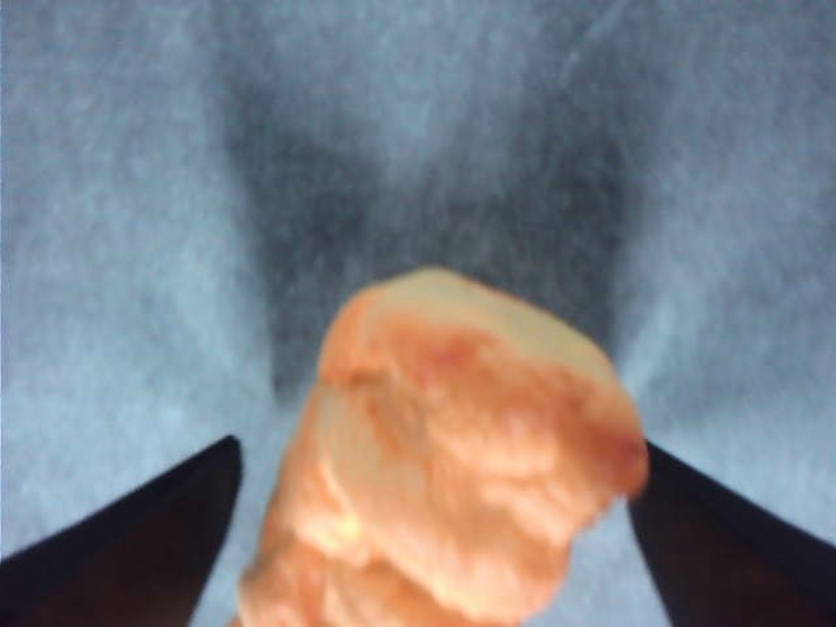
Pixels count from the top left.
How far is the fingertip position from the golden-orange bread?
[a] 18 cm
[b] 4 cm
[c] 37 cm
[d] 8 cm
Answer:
b
